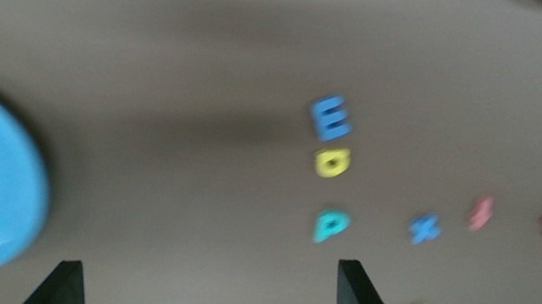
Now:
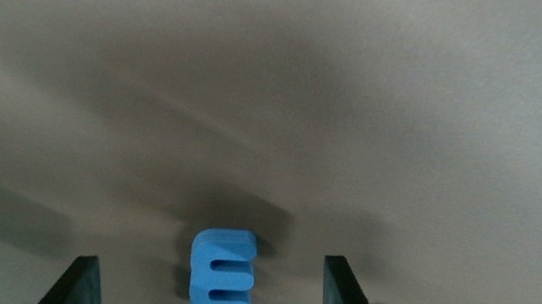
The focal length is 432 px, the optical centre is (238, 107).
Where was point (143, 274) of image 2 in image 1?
[297, 131]
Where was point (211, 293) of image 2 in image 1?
[329, 127]
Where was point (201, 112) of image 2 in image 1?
[295, 51]
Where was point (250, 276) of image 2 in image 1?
[342, 112]
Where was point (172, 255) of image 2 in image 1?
[306, 118]
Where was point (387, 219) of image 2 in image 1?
[390, 64]
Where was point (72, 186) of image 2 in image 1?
[255, 103]
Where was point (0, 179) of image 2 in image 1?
[226, 112]
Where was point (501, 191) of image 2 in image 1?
[435, 32]
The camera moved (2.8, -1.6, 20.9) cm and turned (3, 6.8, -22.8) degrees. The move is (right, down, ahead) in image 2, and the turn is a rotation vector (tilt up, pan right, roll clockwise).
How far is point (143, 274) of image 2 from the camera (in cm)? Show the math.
Match in image 1: (297, 131)
Lens distortion: small
Without the rotation = (297, 131) rotated by (-3, -6.8, 22.8) degrees = (229, 164)
Disparity in y = 164 - 274 = -110 px
Pixels from centre = 164 - 107 = 57 px
Depth = (focal length * move down - pixels from centre * move ahead) / disparity = (432 * (-1.6) - 57 * 20.9) / (-110) = (-691.2 - 1191.3) / (-110) = -1882.5 / (-110) = 17.1 cm
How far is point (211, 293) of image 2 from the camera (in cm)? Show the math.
Match in image 1: (329, 127)
Lens distortion: small
Without the rotation = (329, 127) rotated by (-3, -6.8, 22.8) degrees = (259, 172)
Disparity in y = 172 - 293 = -121 px
Pixels from centre = 172 - 107 = 65 px
Depth = (focal length * move down - pixels from centre * move ahead) / disparity = (432 * (-1.6) - 65 * 20.9) / (-121) = (-691.2 - 1358.5) / (-121) = -2049.7 / (-121) = 16.9 cm
